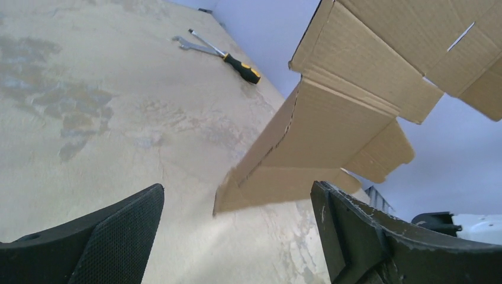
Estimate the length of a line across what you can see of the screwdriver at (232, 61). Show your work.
Real size ≈ 20.1 cm
Endpoints: (189, 29), (258, 81)
Size in pixels = √((258 − 189)² + (81 − 29)²) = 86 px
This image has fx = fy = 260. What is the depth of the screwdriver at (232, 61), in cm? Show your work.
Depth = focal length × real size / size in pixels = 260 × 20.1 / 86 = 60.8 cm
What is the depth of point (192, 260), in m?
0.258
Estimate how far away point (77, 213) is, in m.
0.217
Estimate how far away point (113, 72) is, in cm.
34.9
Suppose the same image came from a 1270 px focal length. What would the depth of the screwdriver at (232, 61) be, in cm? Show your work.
Depth = focal length × real size / size in pixels = 1270 × 20.1 / 86 = 296.8 cm
